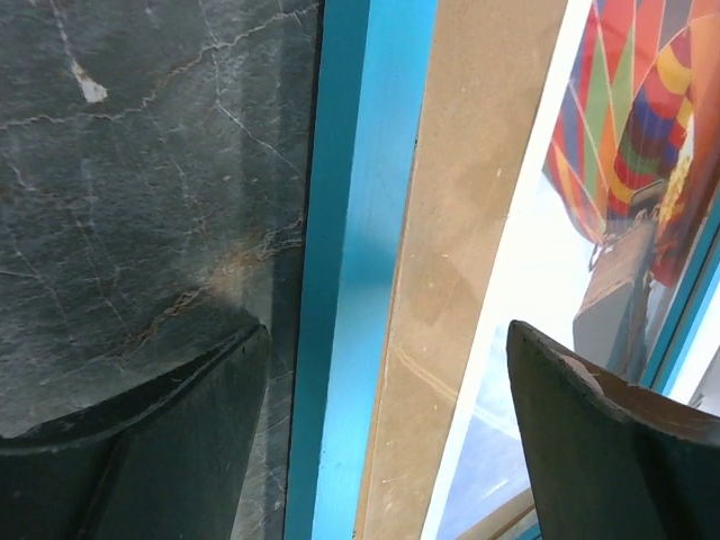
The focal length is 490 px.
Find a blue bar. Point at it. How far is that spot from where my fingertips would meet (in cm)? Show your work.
Where the fingertips would meet: pixel (384, 332), depth: about 14.9 cm
Blue bar: pixel (377, 30), depth: about 11.5 cm
Forward = object depth - fingertip depth = 11.5 - 14.9 = -3.4 cm
Right of the fingertips: about -0.1 cm
Down from the fingertips: about -7.6 cm
Distance = sqrt(forward^2 + right^2 + down^2) = sqrt((-3.4)^2 + (-0.1)^2 + (-7.6)^2) = 8.3 cm
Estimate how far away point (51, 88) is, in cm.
9.5
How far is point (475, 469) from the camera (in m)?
0.288
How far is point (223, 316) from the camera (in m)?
0.140
